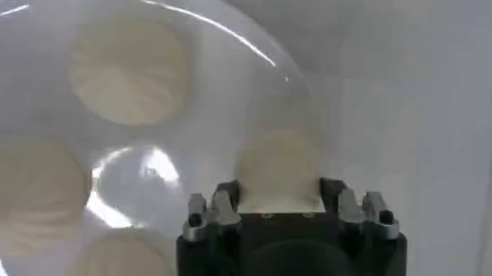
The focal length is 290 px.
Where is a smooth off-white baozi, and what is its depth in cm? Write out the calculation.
Pixel: (128, 70)
Edges: (122, 123), (135, 16)
Apparent size = sqrt((135 - 122)^2 + (123 - 16)^2) = 108 px
True size: about 8.1 cm
Depth = focal length * true size / apparent size = 290 * 8.1 / 108 = 21.8 cm
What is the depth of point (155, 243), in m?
0.227
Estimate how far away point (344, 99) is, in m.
0.273
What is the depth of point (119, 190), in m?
0.223
